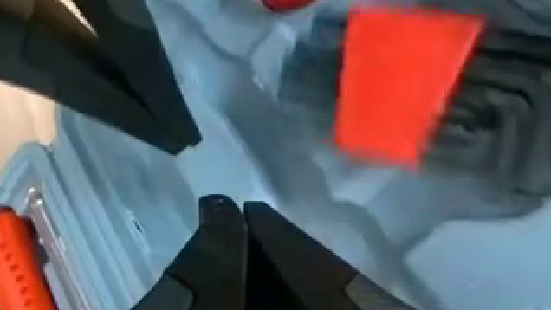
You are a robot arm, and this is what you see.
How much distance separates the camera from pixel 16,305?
0.181 meters

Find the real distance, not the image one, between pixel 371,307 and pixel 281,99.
0.098 meters

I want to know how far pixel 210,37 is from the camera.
0.174 meters

